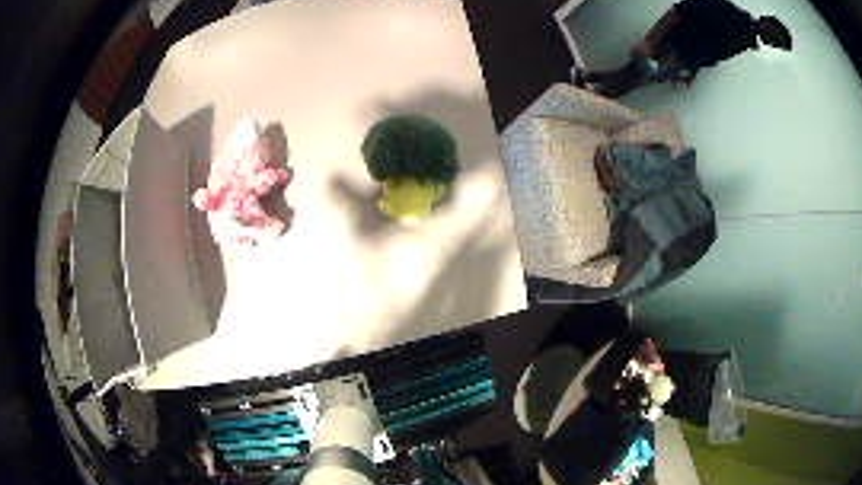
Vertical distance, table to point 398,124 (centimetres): 8.3
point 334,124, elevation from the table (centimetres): 0.0
